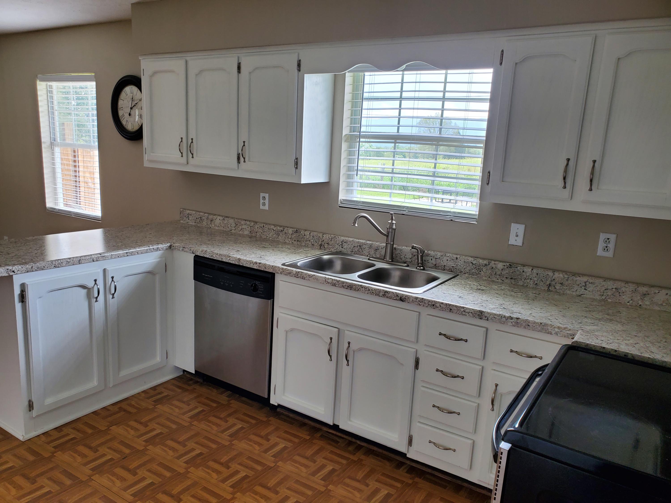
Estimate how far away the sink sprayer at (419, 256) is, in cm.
284.6
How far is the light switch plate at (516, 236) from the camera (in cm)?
266.6
